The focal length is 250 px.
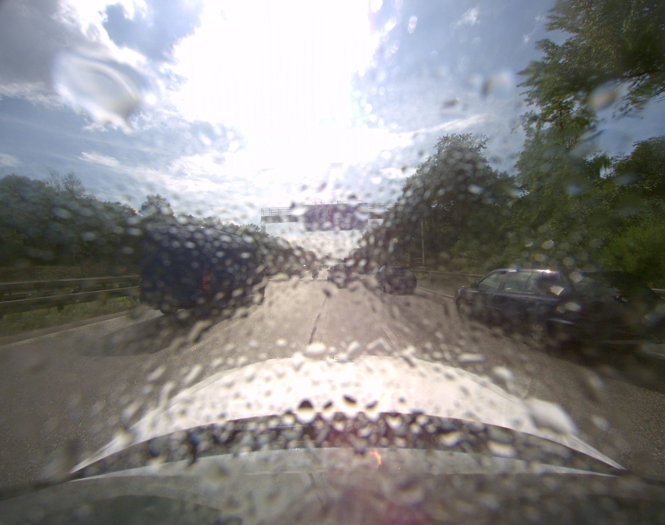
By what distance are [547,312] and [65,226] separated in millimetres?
60749

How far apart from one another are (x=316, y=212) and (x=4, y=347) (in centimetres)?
2691

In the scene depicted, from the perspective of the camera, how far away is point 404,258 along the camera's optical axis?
51696 millimetres

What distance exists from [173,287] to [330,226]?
988 inches

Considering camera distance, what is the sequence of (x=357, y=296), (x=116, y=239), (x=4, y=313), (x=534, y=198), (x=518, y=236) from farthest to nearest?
(x=116, y=239), (x=534, y=198), (x=518, y=236), (x=357, y=296), (x=4, y=313)

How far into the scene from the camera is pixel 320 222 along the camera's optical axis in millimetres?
30849

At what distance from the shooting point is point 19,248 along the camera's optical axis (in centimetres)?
4620

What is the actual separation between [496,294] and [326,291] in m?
9.77

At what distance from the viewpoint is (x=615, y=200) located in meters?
13.5

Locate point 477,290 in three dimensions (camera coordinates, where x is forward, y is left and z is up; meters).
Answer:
(5.96, -3.37, -0.69)

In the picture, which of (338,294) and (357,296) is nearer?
(357,296)

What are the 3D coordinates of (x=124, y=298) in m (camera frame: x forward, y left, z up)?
(10.20, 8.71, -1.51)

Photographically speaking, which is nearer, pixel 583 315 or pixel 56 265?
pixel 583 315

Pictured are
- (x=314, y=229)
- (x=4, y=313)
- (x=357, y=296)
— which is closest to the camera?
(x=4, y=313)

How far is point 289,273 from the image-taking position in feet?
85.4

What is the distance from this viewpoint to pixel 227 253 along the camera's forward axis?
26.7 feet

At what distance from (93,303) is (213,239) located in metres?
5.29

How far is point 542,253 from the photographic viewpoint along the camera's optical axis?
15079 millimetres

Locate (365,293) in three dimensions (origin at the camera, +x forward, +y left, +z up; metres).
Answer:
(12.42, -1.42, -1.60)

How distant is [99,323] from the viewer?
6779mm

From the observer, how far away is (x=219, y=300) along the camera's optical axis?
7490 mm

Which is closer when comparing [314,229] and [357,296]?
[357,296]

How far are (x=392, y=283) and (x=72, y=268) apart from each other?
61.0m
